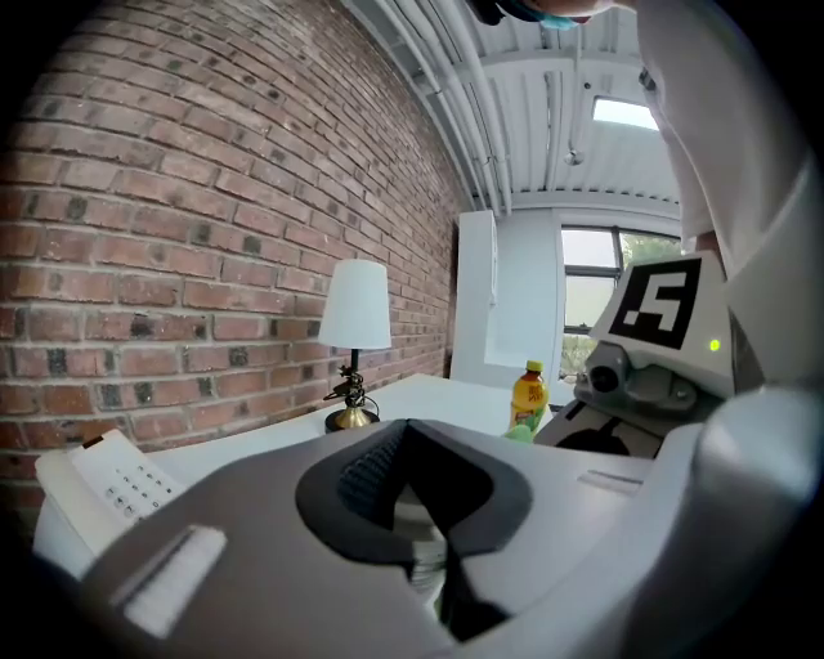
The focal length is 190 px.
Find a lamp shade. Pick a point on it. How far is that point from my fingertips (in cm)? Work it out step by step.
Where the fingertips would meet: at (422, 416), depth ≈ 11.0 cm
Lamp shade: at (355, 314), depth ≈ 36.0 cm
Ahead = object depth − fingertip depth = 36.0 − 11.0 = 25.0 cm
Right of the fingertips ≈ -10.8 cm
Down from the fingertips ≈ -7.7 cm
Distance = √(ahead² + right² + down²) = √(25.0² + (-10.8)² + (-7.7)²) = 28.3 cm
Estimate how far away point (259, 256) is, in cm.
34.8
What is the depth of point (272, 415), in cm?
39.0
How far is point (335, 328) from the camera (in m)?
0.352
